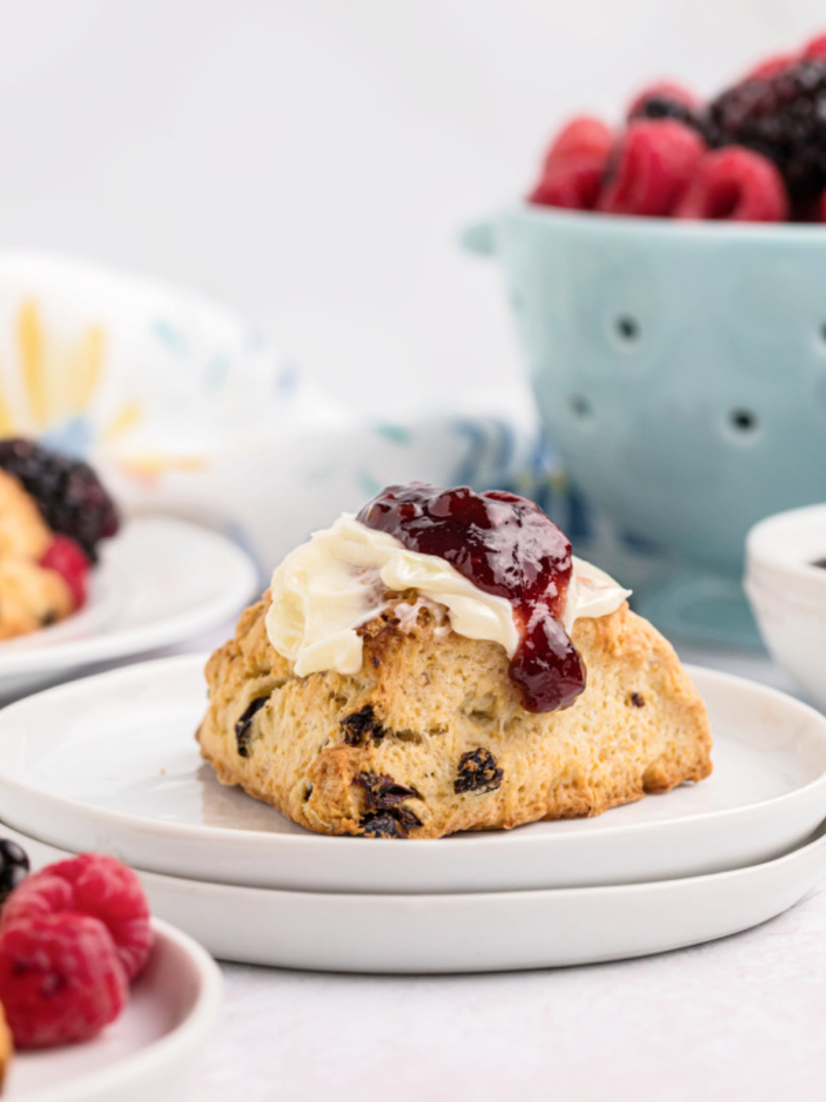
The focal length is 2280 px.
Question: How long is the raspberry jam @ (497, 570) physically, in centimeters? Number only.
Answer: 4.3

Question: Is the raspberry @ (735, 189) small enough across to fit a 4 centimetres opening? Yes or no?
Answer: yes

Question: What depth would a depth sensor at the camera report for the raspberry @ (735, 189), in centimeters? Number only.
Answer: 51.6

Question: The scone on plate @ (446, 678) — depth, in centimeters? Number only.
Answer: 37.6

